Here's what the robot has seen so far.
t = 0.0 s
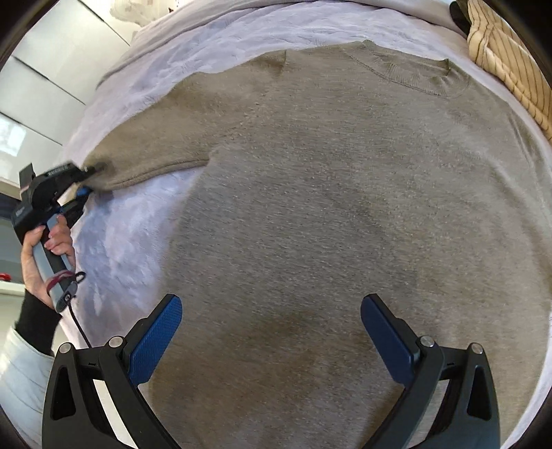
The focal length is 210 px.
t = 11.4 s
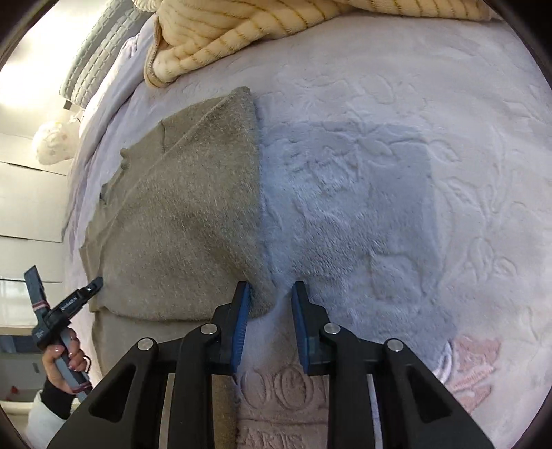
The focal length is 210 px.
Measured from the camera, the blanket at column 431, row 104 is 80 mm away.
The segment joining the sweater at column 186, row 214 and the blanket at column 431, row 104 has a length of 176 mm.
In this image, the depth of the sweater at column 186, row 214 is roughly 141 mm.
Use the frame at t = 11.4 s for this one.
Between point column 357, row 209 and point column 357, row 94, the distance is 74 mm.
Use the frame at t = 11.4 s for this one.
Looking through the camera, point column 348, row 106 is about 107 mm away.
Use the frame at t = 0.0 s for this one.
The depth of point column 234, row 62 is 237 mm.
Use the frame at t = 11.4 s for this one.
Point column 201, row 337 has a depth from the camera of 73 mm.
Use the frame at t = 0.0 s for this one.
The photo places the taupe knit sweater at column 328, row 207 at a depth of 154 mm.
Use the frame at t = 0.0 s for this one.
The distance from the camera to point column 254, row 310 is 151 mm.
